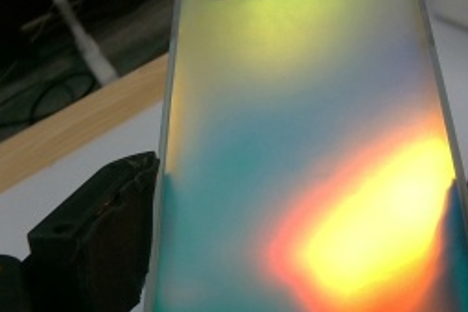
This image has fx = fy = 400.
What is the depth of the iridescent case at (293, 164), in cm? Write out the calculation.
Real span: about 6.6 cm
Opposite edges: (164, 164), (459, 164)
Span in pixels = 459 - 164 = 295 px
Distance from the camera = focal length * real span / span in pixels = 400 * 6.6 / 295 = 8.9 cm
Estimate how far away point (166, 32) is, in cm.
167.8
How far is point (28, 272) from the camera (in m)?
0.07
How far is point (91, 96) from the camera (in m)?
0.42
